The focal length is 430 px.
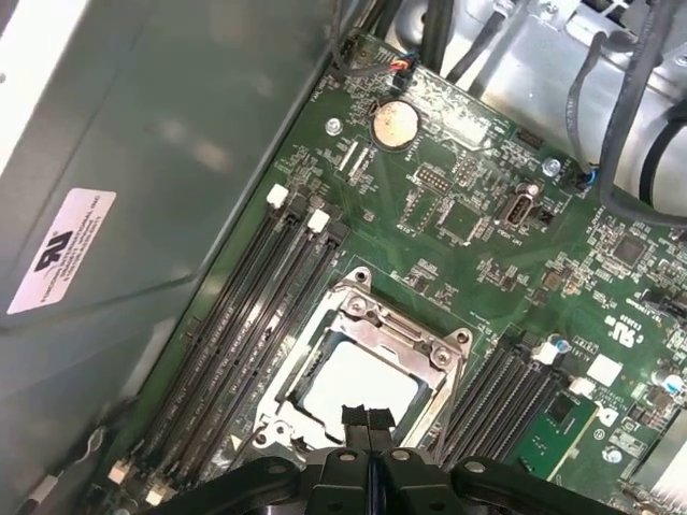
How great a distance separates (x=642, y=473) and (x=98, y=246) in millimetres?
252

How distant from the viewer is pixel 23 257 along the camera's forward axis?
8.2 cm

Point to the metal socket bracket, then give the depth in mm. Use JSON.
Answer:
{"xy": [385, 328], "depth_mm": 198}

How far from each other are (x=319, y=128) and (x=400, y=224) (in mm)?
58

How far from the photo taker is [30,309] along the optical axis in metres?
0.09

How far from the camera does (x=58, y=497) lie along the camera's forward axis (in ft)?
0.60

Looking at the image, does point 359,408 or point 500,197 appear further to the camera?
point 500,197

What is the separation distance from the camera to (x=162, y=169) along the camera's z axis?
0.11m

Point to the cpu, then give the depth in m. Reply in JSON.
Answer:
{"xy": [354, 378], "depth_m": 0.198}

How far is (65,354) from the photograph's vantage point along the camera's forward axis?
0.12 metres

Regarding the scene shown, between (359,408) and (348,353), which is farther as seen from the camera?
(348,353)

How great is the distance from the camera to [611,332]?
201 mm

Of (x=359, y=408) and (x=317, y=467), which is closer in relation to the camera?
(x=317, y=467)

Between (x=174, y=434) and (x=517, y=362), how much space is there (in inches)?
6.71

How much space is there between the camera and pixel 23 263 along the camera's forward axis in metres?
0.08

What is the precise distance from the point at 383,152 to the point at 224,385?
13.5 centimetres

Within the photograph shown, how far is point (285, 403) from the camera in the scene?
20.0 cm

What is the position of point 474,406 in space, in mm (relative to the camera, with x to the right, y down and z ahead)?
(64, 72, 204)

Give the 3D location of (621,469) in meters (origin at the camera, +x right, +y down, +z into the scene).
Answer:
(0.137, 0.104, 0.206)
